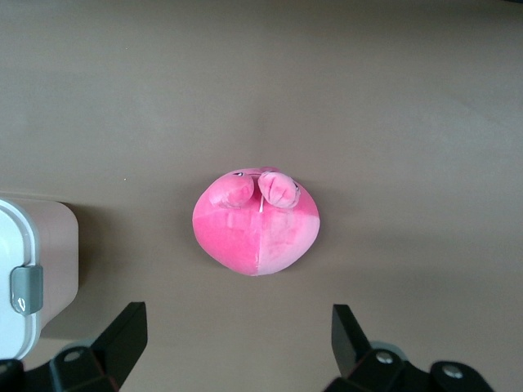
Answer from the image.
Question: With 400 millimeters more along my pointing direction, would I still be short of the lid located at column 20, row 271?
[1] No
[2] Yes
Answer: [1]

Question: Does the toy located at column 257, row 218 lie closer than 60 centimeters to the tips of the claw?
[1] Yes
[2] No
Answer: [1]

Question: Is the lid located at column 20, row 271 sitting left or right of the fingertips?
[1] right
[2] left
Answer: [2]

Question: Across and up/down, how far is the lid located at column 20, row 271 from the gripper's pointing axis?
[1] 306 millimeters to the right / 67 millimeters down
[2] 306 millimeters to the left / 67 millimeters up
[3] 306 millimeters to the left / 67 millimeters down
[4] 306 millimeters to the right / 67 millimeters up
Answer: [3]

